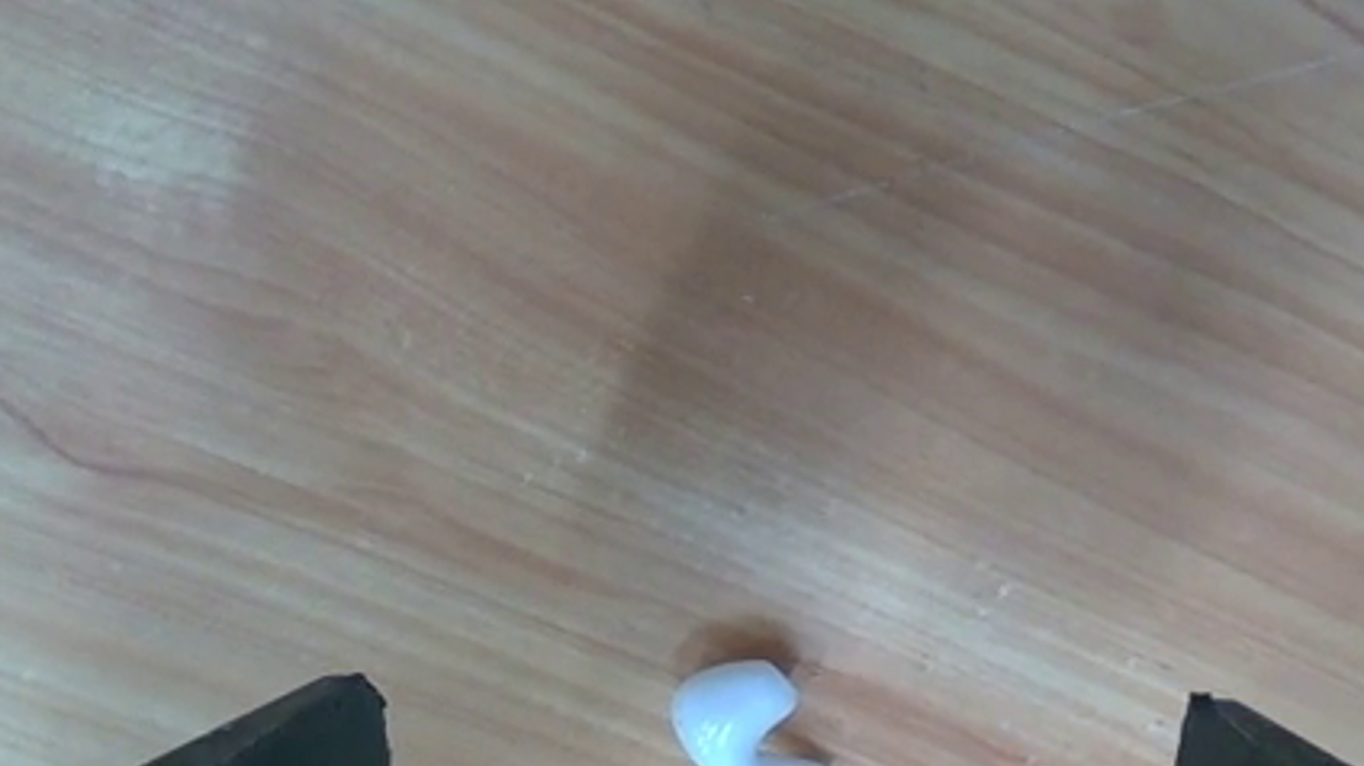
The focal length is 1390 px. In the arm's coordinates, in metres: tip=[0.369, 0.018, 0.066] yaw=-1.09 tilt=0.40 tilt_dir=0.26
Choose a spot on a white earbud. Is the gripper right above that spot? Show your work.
White earbud: pixel (735, 696)
Where the gripper would land: (755, 505)
Error right in the picture ≈ -0.004 m
Error up in the picture ≈ -0.026 m
Picture right, in the arm's axes = (cos(yaw), sin(yaw)) = (cos(-1.09), sin(-1.09)) = (0.462, -0.887)
Picture up, in the arm's axes = (-sin(yaw), cos(yaw)) = (0.887, 0.462)
Move = error right * picture right + error up * picture up = -0.004 * (0.462, -0.887) + (-0.026) * (0.887, 0.462) = (-0.025, -0.008) m
New position = tip + move = (0.369, 0.018) + (-0.025, -0.008) = (0.344, 0.010) m
Length of the move = sqrt((-0.025)^2 + (-0.008)^2) = 0.026 m
Lined up (within 0.02 m)? 0.026 >= 0.02, so no
